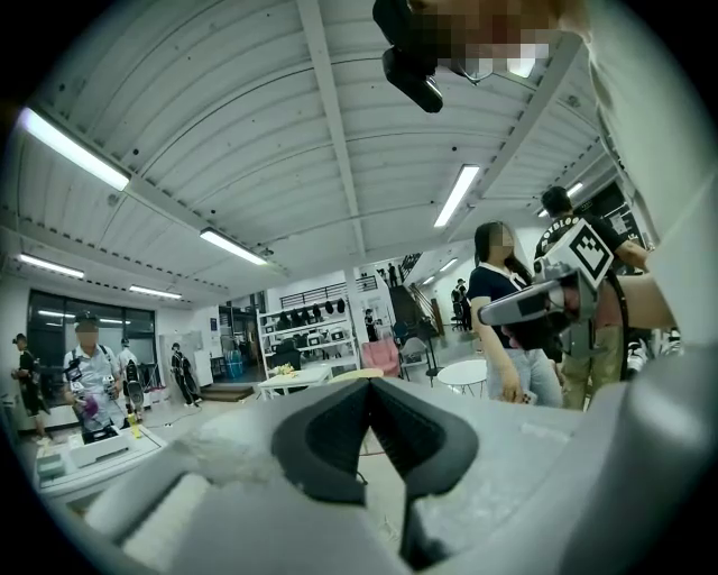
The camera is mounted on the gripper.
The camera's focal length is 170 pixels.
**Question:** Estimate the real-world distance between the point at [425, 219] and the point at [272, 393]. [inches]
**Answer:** 174.3 in

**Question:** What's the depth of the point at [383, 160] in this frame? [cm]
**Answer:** 156.2 cm

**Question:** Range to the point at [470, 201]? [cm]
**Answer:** 236.2 cm

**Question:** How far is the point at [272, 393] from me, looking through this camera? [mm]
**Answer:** 2772 mm

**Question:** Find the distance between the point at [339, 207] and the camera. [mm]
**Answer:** 2215 mm

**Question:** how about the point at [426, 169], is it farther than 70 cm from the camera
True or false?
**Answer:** True

